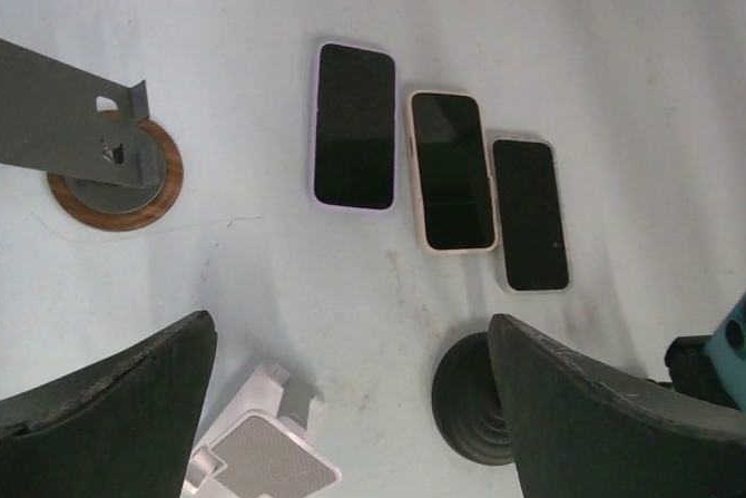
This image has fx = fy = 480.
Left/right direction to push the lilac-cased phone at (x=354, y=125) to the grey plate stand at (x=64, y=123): left.
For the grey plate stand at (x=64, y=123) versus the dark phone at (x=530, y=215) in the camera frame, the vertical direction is up.
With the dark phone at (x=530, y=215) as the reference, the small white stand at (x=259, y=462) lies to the left in the picture.
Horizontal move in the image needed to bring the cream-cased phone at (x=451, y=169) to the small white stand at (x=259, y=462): left.
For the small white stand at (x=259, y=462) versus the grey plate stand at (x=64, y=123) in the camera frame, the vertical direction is down.
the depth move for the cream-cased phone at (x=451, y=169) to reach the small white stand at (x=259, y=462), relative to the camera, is closer
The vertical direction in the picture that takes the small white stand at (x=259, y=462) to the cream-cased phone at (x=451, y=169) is up.
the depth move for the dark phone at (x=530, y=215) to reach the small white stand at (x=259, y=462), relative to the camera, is closer
